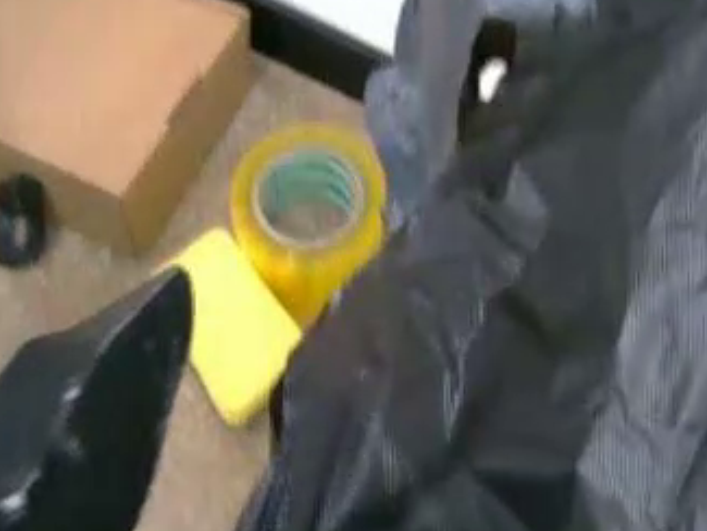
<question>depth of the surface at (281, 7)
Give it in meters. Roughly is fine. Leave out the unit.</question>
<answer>0.64</answer>
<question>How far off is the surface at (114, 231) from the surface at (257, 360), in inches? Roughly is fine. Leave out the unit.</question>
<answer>6</answer>
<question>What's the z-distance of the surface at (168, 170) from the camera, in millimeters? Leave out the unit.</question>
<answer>568</answer>
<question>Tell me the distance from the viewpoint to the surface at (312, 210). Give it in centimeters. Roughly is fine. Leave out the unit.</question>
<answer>56</answer>
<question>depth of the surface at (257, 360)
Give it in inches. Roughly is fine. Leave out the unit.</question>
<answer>19</answer>
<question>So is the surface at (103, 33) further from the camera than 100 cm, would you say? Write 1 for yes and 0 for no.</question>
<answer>0</answer>
